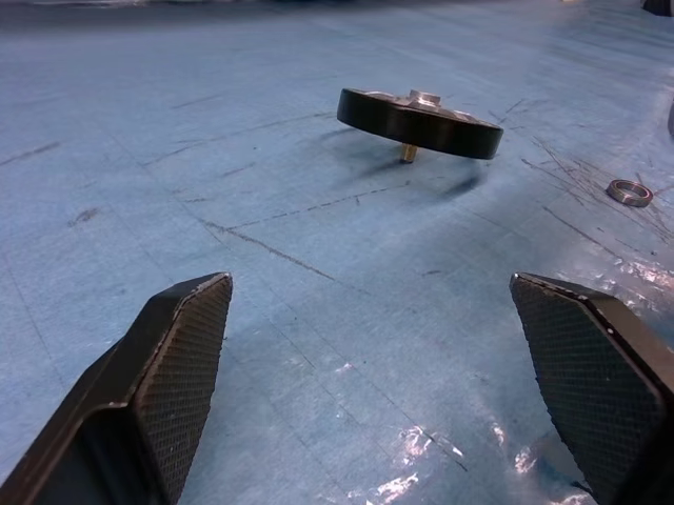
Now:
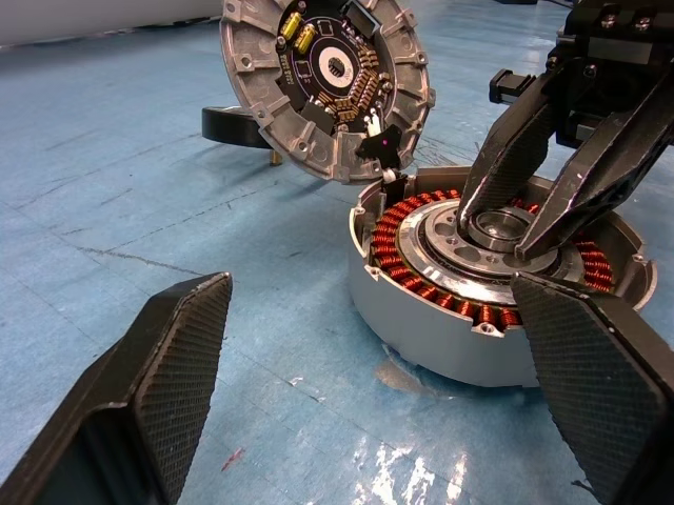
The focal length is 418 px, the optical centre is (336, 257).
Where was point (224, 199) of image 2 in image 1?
[352, 192]
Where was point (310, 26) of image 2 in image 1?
moved
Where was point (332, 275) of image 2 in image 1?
[477, 306]
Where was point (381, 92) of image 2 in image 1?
moved
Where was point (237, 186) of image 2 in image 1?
[366, 180]
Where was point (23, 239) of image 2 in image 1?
[147, 199]
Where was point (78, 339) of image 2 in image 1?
hidden
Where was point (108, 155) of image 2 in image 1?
[233, 122]
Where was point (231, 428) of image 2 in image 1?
[362, 482]
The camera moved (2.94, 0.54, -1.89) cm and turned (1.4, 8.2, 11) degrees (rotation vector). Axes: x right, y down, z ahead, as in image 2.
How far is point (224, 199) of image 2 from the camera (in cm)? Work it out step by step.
In image 1: (352, 192)
Lens distortion: small
Corrected for the turn = (352, 192) rotated by (-1.4, -8.2, -11) degrees = (281, 206)
Parallax in x = 281 - 224 = 57 px
Pixels from centre = 281 - 336 = -55 px
Depth = (focal length × move right - pixels from centre × move ahead) / parallax = (418 × 2.94 - (-55) × (-1.89)) / 57 = (1228.92 - 103.95) / 57 = 1124.97 / 57 = 19.7 cm
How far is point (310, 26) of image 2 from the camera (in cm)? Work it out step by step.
In image 1: it moved, so can't triangulate
Depth by eye ≈ 14.7 cm
